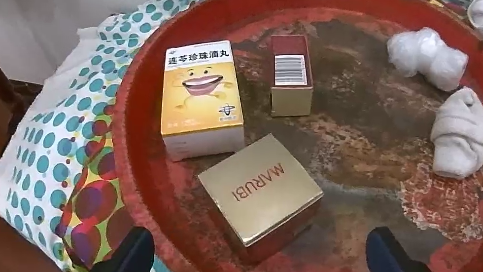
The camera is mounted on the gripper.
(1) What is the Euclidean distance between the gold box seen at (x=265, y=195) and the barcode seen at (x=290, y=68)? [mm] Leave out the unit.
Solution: 105
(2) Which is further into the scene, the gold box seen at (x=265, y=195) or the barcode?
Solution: barcode
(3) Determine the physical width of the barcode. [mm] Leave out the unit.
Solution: 21
